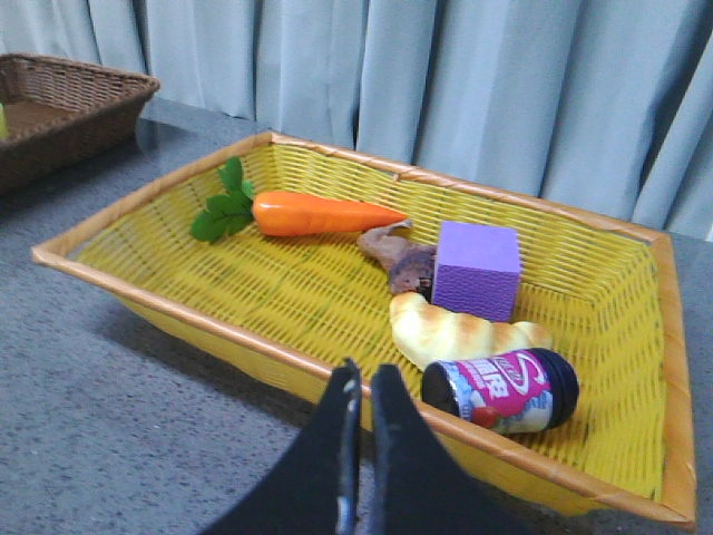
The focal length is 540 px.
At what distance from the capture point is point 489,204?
1.594 ft

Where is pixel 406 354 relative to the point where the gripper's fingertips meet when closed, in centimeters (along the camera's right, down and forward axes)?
(3.1, 3.7, 26.1)

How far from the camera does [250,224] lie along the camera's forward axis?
1.673 ft

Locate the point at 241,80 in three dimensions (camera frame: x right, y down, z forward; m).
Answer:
(-0.164, -0.239, 0.749)

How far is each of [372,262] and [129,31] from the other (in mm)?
546

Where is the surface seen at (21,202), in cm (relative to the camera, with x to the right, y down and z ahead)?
(-32.2, -5.1, 52.2)

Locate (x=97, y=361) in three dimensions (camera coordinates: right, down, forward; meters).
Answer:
(-0.174, 0.070, 0.362)

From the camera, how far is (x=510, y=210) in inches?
18.89

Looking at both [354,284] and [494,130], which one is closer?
[354,284]

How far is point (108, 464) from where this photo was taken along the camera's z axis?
0.301 m

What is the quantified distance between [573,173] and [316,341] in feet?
1.358

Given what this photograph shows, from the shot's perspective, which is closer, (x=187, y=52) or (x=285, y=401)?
(x=285, y=401)

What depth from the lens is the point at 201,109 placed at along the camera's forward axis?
79.2cm

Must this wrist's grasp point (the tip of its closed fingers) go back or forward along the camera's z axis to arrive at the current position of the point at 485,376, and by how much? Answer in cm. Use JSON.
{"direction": "forward", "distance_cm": 18.8}

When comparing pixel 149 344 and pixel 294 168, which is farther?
pixel 294 168

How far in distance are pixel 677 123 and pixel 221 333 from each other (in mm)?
520

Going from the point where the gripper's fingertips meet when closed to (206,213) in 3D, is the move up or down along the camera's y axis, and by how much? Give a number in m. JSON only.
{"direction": "up", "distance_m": 0.067}

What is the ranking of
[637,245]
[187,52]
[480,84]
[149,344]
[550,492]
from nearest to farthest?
[550,492] → [149,344] → [637,245] → [480,84] → [187,52]

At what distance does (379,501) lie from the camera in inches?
2.87

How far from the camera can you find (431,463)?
0.076m

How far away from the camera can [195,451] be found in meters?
0.313

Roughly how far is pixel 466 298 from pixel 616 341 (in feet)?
0.355

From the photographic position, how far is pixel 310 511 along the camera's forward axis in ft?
0.217

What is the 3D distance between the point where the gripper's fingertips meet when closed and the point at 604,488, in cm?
16.7

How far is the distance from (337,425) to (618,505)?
7.70 inches

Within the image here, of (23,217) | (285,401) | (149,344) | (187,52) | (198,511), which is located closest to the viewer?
(198,511)

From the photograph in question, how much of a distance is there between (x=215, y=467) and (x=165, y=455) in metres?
0.029
